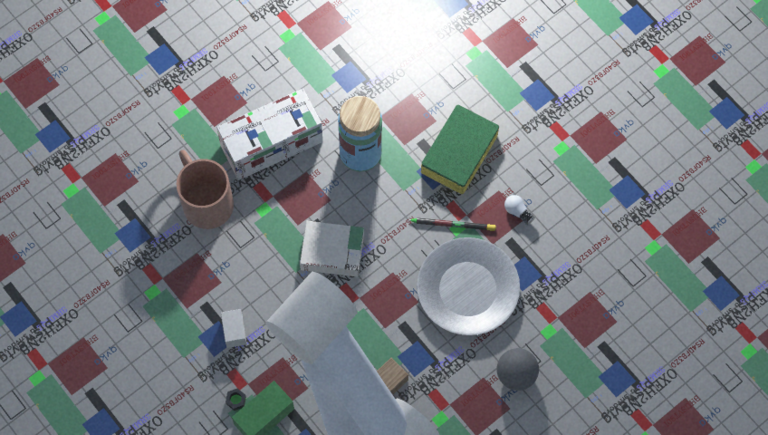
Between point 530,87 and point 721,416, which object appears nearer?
point 721,416

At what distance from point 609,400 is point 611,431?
1.78 inches

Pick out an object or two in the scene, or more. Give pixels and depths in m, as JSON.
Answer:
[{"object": "block", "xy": [264, 411], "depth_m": 2.253}, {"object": "ball", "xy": [517, 369], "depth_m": 2.262}]

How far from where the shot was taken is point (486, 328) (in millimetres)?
2324

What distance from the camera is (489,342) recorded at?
2336 mm

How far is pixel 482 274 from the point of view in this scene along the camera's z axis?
236.7cm

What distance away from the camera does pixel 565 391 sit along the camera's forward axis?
2311 mm

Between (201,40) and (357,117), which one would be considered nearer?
(357,117)

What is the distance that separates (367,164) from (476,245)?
0.198 m

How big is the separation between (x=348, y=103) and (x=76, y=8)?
49.5 centimetres

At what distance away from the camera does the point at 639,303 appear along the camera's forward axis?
7.734 feet

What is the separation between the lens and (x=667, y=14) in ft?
8.270

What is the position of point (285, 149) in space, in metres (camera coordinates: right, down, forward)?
(-0.143, -0.098, 2.402)

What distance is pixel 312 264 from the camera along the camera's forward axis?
2345 millimetres

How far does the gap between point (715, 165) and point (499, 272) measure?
36.5 cm

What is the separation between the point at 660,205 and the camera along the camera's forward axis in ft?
7.908

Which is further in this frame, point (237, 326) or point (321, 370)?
point (237, 326)

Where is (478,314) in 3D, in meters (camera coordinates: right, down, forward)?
(0.135, 0.138, 2.345)
